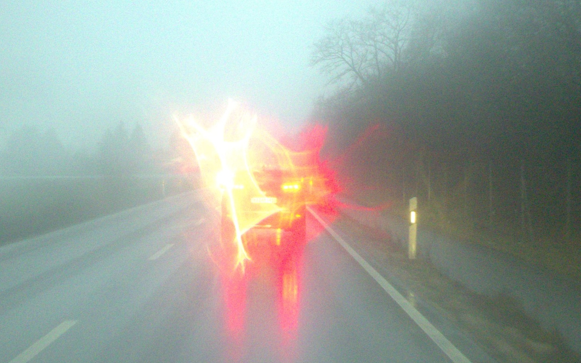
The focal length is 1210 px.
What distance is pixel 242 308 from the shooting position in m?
23.8

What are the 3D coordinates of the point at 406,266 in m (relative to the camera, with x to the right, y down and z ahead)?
(1.91, 1.40, 19.86)

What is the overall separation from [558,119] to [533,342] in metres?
18.4

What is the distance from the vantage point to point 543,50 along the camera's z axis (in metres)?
28.7

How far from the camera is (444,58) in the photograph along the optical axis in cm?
5206

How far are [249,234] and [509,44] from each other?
1027 cm

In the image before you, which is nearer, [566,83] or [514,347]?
[514,347]

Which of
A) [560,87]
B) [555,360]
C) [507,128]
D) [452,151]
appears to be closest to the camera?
[555,360]

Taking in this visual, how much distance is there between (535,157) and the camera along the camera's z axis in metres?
35.8

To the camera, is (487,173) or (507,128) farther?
(487,173)

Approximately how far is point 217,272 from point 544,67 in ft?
37.0

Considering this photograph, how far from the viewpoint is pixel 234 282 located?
23720 millimetres

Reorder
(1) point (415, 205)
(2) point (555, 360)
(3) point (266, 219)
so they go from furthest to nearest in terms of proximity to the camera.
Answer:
(3) point (266, 219), (1) point (415, 205), (2) point (555, 360)

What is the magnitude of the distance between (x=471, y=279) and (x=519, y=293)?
3227mm

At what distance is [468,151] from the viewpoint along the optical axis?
159ft

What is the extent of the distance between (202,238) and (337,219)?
2703 millimetres

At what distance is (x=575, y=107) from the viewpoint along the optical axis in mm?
29543

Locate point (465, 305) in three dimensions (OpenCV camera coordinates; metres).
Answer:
(1.94, 1.36, 13.38)

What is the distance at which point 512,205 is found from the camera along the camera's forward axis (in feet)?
126

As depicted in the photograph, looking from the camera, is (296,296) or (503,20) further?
(503,20)

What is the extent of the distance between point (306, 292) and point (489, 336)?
39.9 ft

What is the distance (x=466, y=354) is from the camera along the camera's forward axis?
992 centimetres

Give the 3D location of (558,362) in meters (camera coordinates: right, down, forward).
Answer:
(2.20, 1.48, 9.91)
